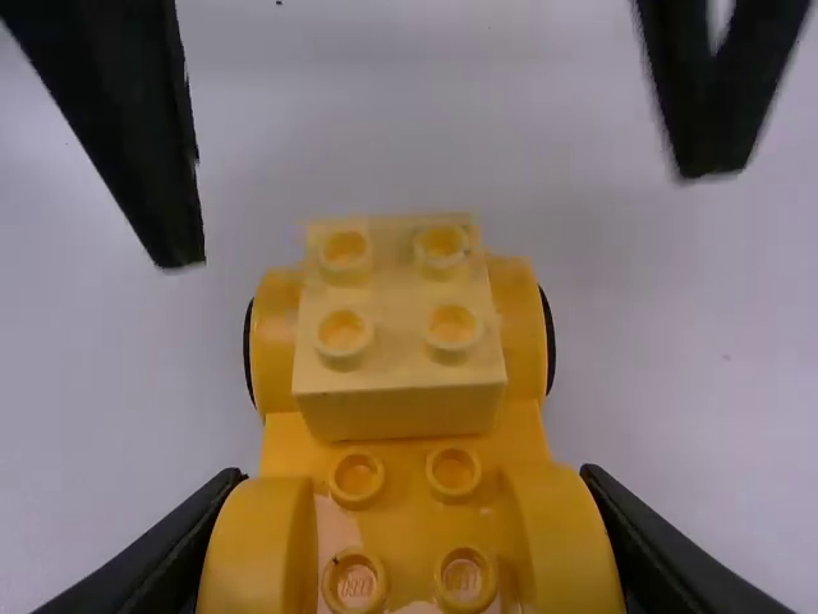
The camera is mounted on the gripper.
To have my jaws aim straight at the block at [399, 358], which way in my camera view: up or down? Answer: up
